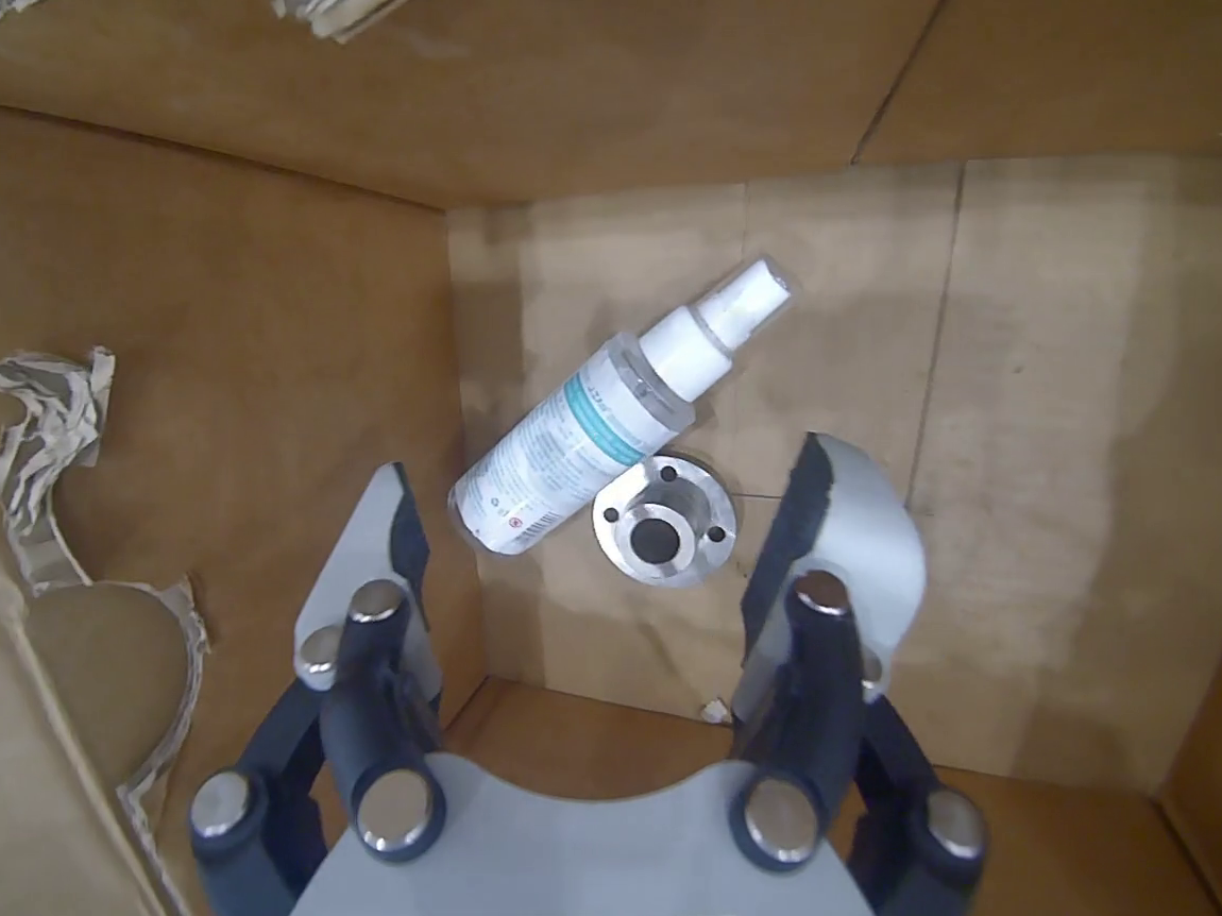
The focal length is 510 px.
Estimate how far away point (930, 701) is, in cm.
18.4
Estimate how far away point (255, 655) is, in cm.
13.8
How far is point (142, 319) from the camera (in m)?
0.106
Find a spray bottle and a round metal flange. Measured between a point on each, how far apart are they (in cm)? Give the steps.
Spray bottle: pixel (626, 401), depth ≈ 16.8 cm
Round metal flange: pixel (664, 521), depth ≈ 18.4 cm
Gap across the image ≈ 4.4 cm
Depth gap = 18.4 − 16.8 = 1.6 cm
Distance = √(gap across the image² + depth gap²) = √(4.4² + 1.6²) = 4.7 cm
